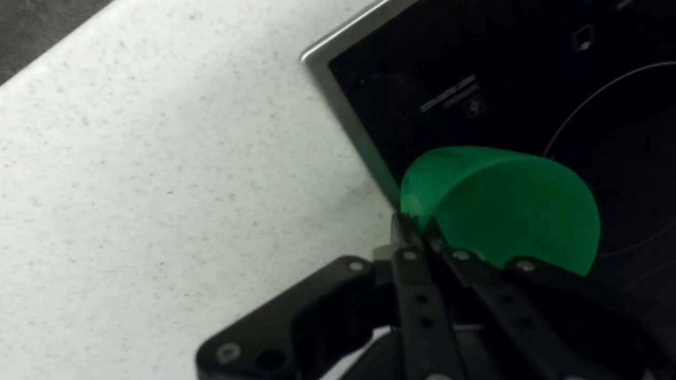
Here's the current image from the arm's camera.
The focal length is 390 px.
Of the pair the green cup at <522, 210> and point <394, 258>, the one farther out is the green cup at <522, 210>.
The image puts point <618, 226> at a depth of 28.2 cm.
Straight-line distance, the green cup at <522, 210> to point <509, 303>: 11.6 cm.
